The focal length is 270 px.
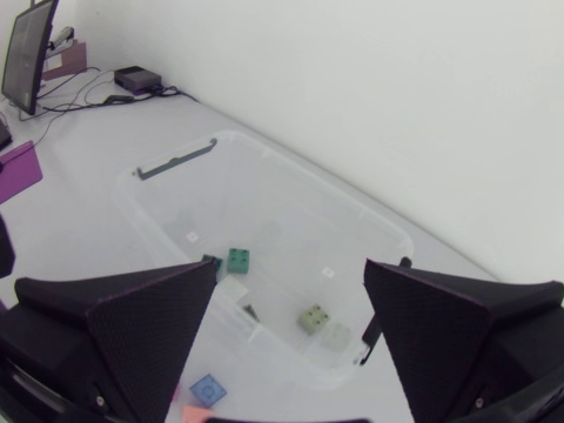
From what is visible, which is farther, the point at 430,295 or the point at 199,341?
the point at 199,341

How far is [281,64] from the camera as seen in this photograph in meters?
0.60

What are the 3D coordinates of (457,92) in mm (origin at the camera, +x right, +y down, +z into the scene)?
(338, -227, 397)

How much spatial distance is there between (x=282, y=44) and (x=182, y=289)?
65.3 centimetres

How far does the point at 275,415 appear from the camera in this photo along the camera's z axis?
252 millimetres

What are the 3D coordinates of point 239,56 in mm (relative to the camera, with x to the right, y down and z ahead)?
(-125, -433, 657)

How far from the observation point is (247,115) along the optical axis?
741mm

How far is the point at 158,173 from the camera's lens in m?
0.29

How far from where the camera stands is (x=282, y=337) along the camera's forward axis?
33.4cm

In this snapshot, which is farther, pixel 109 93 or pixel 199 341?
pixel 109 93

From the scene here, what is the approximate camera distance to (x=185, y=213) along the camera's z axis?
0.36m

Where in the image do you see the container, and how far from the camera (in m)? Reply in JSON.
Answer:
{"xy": [163, 187], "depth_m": 0.307}

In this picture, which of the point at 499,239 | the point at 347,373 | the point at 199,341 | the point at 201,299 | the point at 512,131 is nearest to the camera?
the point at 201,299

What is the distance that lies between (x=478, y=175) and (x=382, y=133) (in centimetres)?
23.5

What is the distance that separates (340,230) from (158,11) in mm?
1065

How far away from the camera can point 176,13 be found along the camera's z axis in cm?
69.8

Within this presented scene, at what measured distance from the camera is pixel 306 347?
32.9 cm

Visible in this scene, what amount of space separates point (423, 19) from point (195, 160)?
487 mm
